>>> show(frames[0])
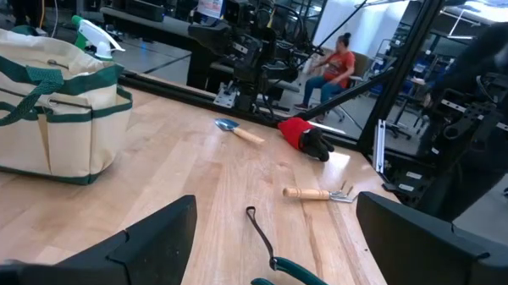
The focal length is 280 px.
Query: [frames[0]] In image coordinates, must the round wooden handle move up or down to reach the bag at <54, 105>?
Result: up
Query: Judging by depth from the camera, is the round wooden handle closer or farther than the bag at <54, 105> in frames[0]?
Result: farther
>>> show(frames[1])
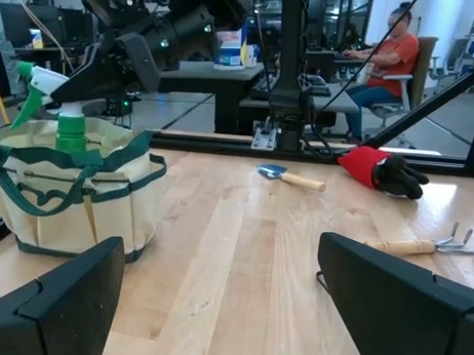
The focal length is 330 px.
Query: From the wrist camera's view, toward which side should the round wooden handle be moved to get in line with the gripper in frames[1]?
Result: left
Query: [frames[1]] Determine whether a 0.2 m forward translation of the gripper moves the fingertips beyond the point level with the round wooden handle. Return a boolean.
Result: false
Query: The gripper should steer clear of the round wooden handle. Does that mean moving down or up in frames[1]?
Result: up
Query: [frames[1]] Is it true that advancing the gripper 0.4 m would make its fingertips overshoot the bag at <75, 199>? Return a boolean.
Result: true
